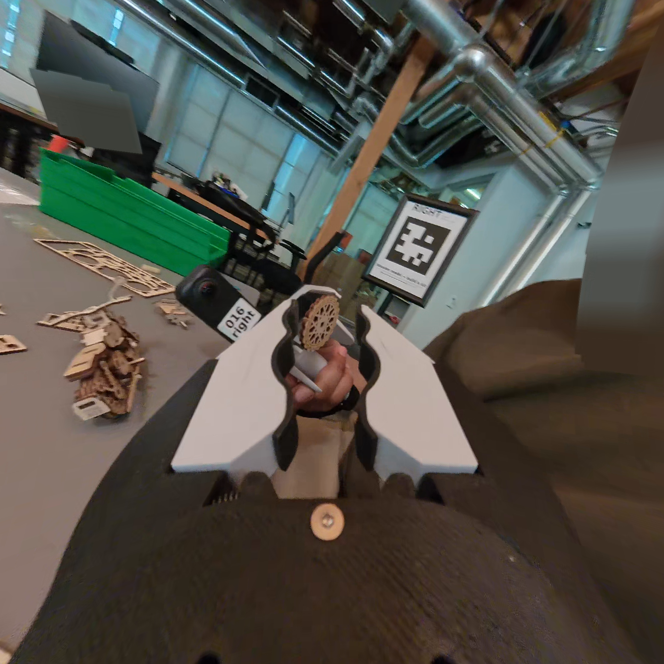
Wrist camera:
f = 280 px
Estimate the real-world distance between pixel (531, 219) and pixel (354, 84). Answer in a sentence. The distance is about 2.81 meters.
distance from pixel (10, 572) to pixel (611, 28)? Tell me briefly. Close to 2.87 meters.
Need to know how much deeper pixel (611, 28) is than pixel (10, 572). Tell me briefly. By about 1.43 meters.
